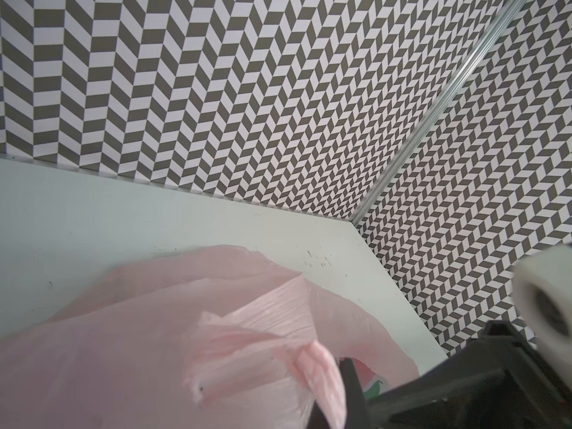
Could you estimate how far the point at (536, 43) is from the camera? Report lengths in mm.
533mm
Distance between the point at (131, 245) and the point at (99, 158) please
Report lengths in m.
0.187m
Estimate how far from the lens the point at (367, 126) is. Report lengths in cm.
69.6cm
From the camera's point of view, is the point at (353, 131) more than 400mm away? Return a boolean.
True
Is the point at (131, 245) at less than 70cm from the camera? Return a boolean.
True
